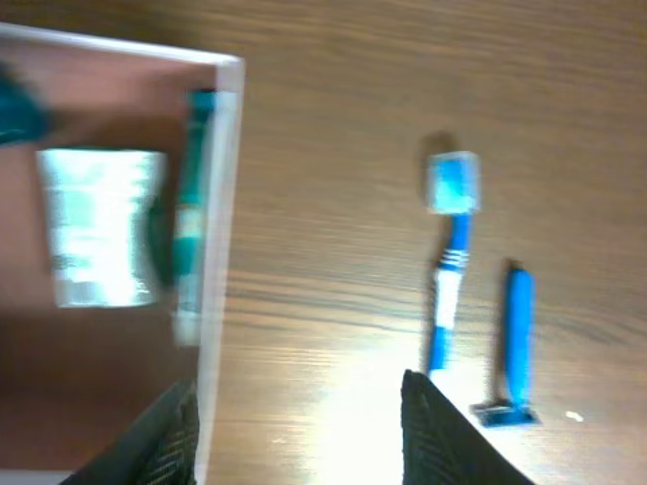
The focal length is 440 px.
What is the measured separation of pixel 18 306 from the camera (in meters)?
0.248

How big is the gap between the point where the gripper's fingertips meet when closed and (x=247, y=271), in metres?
0.185

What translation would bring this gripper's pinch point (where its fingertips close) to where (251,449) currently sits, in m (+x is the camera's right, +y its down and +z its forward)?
(-0.040, 0.107, 0.200)

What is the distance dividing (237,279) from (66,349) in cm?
11.5

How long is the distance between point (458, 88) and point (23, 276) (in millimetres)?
290

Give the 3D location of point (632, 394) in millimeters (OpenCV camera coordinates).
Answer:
(229, 113, 345)

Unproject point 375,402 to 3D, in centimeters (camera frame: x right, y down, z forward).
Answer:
(3.5, 11.0, 30.6)

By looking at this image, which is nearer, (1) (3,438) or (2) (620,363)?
(1) (3,438)

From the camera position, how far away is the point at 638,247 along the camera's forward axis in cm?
32.4

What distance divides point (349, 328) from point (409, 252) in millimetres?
63

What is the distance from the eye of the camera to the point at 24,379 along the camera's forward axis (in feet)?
0.836

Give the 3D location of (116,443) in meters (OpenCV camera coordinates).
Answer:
(-0.032, 0.031, 0.064)

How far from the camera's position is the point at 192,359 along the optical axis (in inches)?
10.80

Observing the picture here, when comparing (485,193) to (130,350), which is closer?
(130,350)

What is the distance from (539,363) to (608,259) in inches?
3.40

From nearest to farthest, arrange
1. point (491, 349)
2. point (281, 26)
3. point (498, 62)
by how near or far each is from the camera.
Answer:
point (281, 26), point (498, 62), point (491, 349)

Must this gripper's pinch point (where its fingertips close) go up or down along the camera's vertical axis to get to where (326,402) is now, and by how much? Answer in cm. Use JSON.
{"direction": "down", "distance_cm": 7.4}

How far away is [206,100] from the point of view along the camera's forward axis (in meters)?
0.238

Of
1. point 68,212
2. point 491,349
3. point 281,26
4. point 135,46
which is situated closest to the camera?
point 135,46

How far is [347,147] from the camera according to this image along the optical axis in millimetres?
273

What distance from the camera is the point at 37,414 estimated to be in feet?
0.800

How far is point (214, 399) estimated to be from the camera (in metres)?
0.284

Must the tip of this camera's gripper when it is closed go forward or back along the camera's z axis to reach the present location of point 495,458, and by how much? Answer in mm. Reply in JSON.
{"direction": "back", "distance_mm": 31}

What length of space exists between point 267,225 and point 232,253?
0.028 meters

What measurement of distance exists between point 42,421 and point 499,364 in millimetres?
297

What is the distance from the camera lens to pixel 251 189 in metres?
0.267

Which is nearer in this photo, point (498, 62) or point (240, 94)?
point (240, 94)
